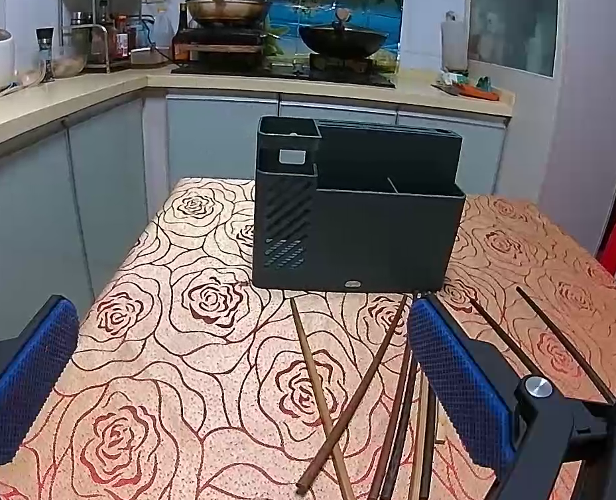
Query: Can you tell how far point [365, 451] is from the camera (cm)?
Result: approximately 26.3 cm
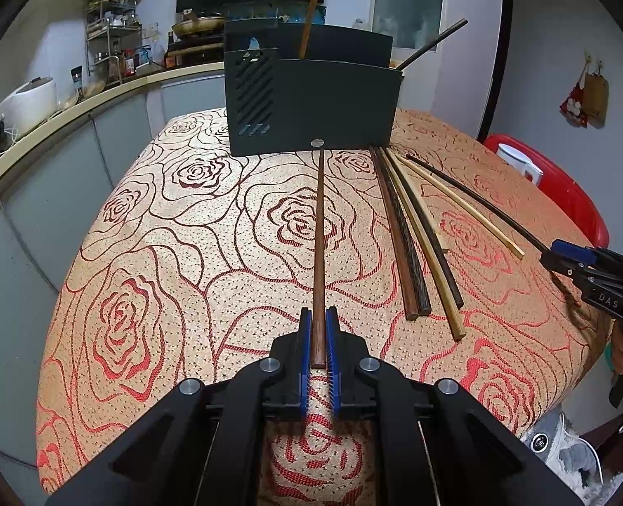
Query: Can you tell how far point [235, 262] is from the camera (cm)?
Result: approximately 15.8 cm
